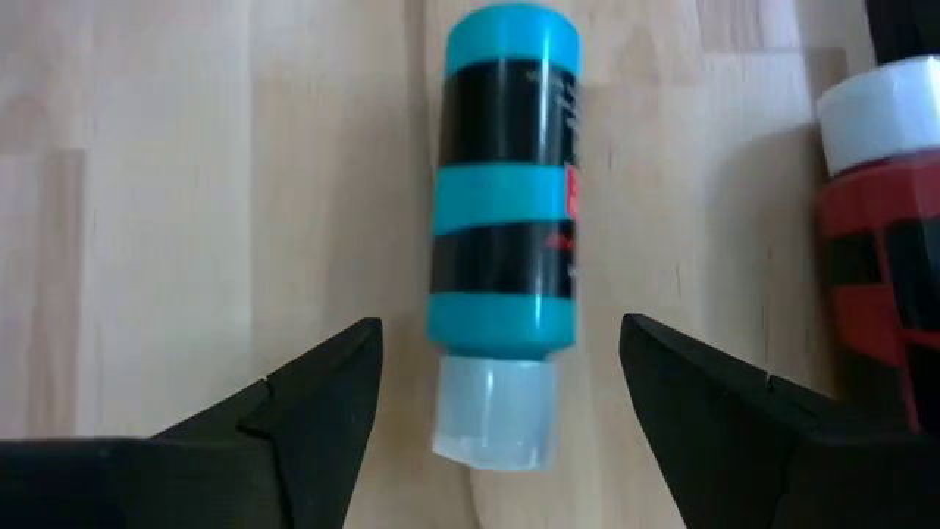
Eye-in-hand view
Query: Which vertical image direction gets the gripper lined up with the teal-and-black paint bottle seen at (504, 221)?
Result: up
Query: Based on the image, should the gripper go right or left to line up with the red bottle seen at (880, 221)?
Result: right
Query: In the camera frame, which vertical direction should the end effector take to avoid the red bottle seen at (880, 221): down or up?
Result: down
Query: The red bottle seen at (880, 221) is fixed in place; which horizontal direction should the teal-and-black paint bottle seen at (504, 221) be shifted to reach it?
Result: right
